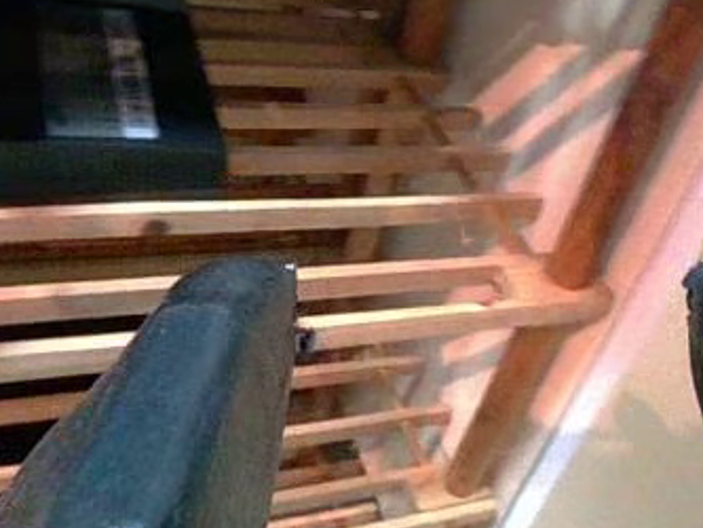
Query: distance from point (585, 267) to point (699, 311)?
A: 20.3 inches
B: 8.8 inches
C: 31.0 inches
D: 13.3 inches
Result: D
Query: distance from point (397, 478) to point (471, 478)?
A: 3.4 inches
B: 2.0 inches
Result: B
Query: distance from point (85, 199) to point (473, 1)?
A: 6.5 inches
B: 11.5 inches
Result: B
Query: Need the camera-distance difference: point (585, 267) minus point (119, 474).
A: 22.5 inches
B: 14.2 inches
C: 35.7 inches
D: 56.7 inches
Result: B
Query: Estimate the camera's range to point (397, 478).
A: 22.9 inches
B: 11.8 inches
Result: A
